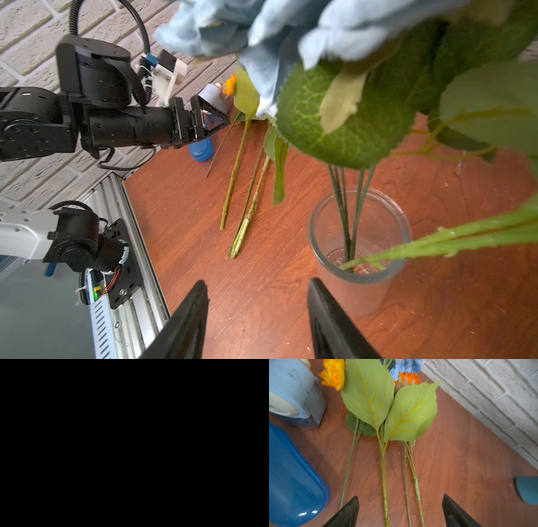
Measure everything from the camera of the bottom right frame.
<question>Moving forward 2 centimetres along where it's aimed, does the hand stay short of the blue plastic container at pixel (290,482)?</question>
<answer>Yes</answer>
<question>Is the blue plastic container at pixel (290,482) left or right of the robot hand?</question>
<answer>Left</answer>
